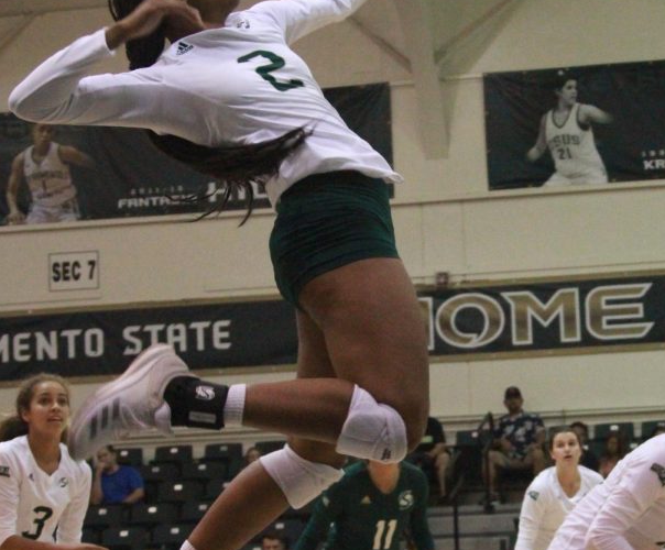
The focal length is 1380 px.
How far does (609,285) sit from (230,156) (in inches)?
539

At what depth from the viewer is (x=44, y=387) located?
21.4ft

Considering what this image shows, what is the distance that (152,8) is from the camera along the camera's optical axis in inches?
156

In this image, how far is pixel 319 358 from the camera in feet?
13.6

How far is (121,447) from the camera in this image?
18.3 m

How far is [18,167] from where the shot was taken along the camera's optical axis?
18812mm

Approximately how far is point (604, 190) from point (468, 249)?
187 centimetres

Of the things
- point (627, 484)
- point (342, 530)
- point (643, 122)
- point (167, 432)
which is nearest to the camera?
point (167, 432)

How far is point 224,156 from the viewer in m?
4.02

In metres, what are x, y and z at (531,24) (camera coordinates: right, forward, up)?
(2.53, 17.63, 3.19)

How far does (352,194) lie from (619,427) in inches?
516

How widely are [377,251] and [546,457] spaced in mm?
12075

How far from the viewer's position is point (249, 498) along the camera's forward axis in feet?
14.0

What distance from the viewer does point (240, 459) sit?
16350 mm

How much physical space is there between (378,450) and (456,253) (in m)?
14.1

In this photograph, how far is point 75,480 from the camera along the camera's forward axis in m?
6.57

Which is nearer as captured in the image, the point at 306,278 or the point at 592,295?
the point at 306,278

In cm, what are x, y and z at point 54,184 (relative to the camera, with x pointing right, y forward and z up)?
(-370, 1863, 121)

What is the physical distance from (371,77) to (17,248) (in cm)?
531

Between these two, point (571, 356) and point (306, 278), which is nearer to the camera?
point (306, 278)

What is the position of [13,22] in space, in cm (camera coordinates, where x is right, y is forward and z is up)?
(-434, 1917, 344)

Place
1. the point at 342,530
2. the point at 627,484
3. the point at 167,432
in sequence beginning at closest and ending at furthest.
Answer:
the point at 167,432 → the point at 627,484 → the point at 342,530
